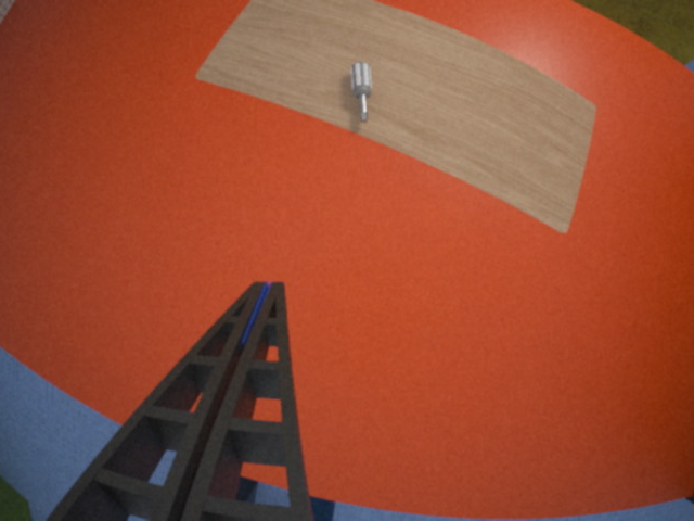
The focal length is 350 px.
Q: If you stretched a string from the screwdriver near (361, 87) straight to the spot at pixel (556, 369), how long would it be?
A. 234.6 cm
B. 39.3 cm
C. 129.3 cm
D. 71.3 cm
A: B
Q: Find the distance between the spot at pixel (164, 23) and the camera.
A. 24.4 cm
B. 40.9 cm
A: B
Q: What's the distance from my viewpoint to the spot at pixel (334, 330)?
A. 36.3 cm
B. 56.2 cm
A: A
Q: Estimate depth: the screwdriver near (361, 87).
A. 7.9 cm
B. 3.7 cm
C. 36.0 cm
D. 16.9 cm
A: C
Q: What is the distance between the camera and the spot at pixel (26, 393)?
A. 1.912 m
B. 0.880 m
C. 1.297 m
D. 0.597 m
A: C
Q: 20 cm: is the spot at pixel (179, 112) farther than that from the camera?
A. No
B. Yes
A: B
